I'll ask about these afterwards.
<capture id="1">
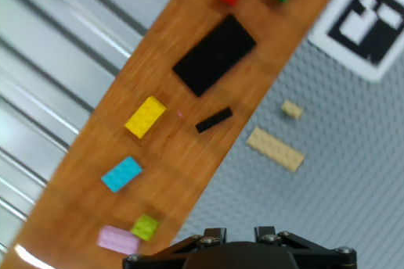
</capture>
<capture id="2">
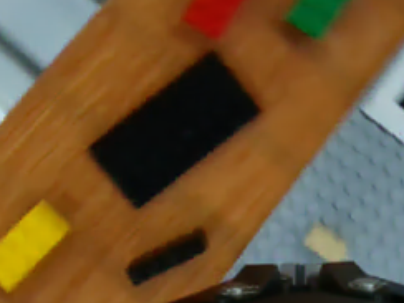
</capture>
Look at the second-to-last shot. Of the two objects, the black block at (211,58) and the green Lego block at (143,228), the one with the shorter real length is the green Lego block.
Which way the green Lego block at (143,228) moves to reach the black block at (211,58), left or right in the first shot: right.
